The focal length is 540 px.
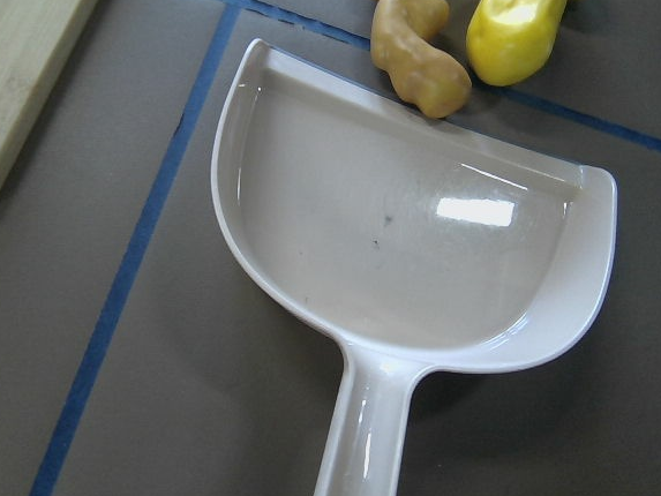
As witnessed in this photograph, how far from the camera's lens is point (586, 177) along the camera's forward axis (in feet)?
1.14

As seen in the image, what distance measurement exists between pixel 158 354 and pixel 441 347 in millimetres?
153

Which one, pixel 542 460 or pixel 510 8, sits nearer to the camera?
pixel 542 460

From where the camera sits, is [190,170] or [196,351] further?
[190,170]

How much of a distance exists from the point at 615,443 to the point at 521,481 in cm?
6.2

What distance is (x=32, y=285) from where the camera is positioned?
0.27 metres

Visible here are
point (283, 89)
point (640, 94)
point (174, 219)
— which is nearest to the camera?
point (174, 219)

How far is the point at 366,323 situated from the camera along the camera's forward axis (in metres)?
0.30

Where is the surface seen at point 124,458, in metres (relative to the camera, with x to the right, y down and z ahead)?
(-0.101, 0.103, 0.259)

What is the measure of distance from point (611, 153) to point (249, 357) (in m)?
0.27

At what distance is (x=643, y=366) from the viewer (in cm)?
32.4

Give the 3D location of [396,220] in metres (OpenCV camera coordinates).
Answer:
(0.039, -0.016, 0.319)

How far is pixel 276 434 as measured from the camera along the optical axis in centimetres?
27.5

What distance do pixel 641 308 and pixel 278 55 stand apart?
0.894ft

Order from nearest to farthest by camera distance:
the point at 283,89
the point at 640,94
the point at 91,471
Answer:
the point at 91,471 < the point at 283,89 < the point at 640,94

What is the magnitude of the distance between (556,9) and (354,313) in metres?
0.22

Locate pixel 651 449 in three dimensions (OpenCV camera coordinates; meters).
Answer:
(0.183, 0.115, 0.310)

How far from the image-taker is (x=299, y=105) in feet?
1.07

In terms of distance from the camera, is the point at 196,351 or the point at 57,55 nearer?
the point at 196,351

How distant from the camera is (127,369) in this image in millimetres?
270

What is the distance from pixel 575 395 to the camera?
31.1cm

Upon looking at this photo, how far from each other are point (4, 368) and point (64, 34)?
187 millimetres

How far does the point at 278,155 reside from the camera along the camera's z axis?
0.32 metres
